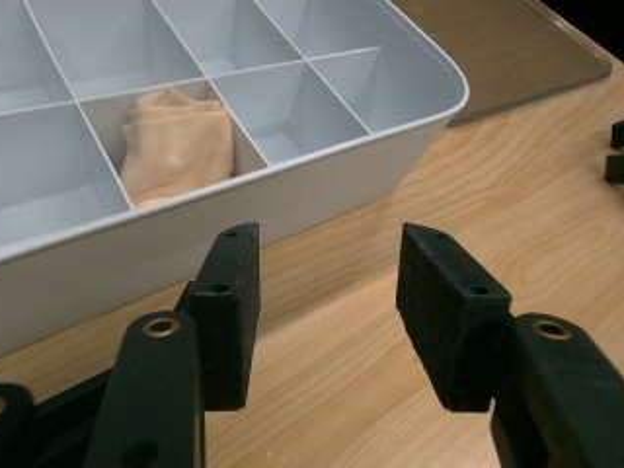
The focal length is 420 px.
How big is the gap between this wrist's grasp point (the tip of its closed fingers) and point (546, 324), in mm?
55

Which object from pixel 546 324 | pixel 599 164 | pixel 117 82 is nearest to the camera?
pixel 546 324

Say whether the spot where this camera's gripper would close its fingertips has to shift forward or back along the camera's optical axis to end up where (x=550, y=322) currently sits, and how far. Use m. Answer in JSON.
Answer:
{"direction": "back", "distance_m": 0.041}

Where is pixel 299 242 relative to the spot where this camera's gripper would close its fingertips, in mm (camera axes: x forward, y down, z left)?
(126, 3, 12)

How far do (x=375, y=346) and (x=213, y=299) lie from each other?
0.160m

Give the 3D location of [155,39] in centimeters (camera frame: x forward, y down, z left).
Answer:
(24.2, -11.4, 9.2)

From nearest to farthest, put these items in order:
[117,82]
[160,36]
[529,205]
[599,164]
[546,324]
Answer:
1. [546,324]
2. [160,36]
3. [117,82]
4. [529,205]
5. [599,164]

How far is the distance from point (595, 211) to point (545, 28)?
0.919ft

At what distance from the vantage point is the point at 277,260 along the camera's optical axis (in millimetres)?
228

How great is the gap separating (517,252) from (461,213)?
0.044 meters

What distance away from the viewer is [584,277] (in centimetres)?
28.8

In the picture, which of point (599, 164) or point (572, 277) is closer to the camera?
point (572, 277)

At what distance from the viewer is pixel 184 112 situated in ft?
0.609

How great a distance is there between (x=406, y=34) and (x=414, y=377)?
0.631 feet

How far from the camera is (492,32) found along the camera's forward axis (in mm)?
453

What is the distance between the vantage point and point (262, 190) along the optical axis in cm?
16.5

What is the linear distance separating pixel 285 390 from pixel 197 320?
132 millimetres

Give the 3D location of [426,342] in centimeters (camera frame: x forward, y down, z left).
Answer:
(8.8, 2.2, -2.3)

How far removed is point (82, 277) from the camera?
0.146 m

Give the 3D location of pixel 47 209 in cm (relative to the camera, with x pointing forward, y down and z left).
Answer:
(20.0, -1.2, 12.9)

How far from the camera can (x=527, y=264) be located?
27.9cm

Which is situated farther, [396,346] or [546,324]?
[396,346]

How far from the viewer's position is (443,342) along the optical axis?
8.0 cm

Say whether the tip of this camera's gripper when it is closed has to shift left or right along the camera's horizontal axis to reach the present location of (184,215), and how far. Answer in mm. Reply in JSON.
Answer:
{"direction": "left", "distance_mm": 49}

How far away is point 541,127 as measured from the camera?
376 millimetres

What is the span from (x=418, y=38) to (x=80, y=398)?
0.814 feet

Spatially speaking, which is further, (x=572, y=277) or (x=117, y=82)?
(x=572, y=277)
